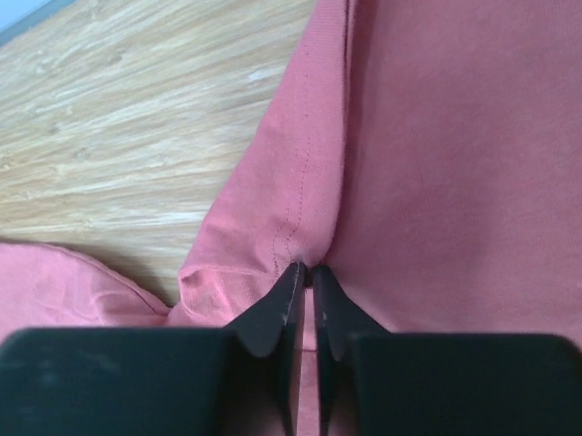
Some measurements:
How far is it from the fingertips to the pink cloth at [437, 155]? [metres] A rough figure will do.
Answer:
Something like 0.06 m.
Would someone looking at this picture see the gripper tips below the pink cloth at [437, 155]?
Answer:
Yes.
